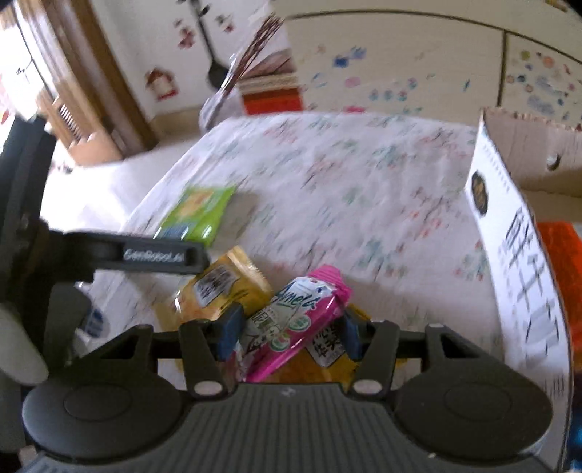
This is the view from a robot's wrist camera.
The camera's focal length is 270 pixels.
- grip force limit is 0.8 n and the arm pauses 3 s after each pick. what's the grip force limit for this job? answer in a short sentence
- the grip force limit is 0.8 n.
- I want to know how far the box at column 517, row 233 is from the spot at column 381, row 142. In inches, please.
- 7.3 in.
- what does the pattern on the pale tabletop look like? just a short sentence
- it's covered in small scattered coloured splotches on a whitish background.
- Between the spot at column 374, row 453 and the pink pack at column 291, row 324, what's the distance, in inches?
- 3.2 in.
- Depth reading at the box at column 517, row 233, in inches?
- 4.4 in.
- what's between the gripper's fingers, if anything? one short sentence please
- it's got a small shiny pink and white packet between its fingers.
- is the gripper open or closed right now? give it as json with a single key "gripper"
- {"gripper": "closed"}
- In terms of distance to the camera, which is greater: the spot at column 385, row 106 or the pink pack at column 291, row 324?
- The spot at column 385, row 106.
